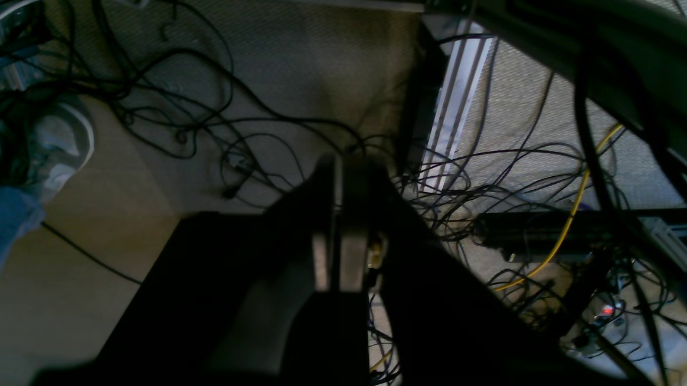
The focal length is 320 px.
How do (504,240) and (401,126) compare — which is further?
(504,240)

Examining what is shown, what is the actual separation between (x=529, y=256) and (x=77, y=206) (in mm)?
1159

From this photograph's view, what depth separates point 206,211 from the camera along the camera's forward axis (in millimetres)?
813

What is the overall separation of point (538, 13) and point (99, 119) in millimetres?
798

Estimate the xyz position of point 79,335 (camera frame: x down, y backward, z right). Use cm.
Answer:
(54.3, -120.1, -100.8)

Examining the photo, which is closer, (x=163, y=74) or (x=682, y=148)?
(x=682, y=148)

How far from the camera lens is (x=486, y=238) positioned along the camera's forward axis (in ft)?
2.609

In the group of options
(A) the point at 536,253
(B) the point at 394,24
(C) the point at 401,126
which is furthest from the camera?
(A) the point at 536,253

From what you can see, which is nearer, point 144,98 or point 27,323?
point 144,98

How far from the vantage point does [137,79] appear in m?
0.628

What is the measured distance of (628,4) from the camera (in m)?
0.210

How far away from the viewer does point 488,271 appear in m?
0.916

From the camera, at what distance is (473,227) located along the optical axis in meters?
0.818

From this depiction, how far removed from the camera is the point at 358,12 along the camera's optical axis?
1.787 feet

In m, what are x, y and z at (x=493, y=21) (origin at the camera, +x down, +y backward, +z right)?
(-0.200, -0.375, 0.175)

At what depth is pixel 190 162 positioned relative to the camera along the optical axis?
732mm

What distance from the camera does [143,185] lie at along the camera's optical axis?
77.7 cm

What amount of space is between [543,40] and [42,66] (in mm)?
840

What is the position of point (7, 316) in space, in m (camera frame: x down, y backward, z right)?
(0.460, -1.157, -1.246)

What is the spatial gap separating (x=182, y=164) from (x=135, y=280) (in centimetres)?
50.7

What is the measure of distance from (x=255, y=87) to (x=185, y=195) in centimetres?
34.6

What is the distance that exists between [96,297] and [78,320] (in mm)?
199

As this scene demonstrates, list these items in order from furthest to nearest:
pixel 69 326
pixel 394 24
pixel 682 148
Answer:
pixel 69 326, pixel 394 24, pixel 682 148
